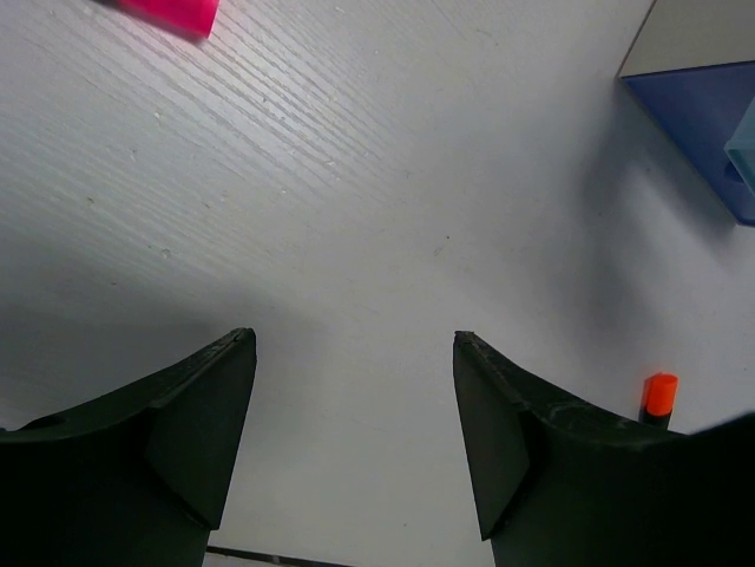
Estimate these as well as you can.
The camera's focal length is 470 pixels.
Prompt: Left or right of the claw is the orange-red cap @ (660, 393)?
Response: right

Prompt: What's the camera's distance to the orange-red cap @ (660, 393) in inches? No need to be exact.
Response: 16 inches

